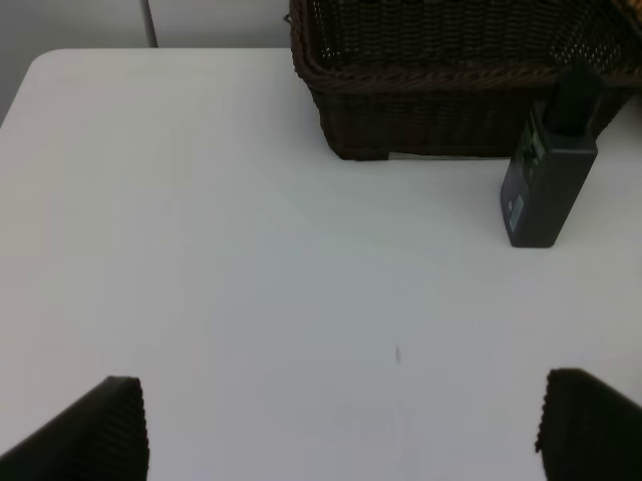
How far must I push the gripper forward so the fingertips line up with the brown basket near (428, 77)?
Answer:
36.6 centimeters
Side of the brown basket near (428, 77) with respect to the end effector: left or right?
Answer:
Right
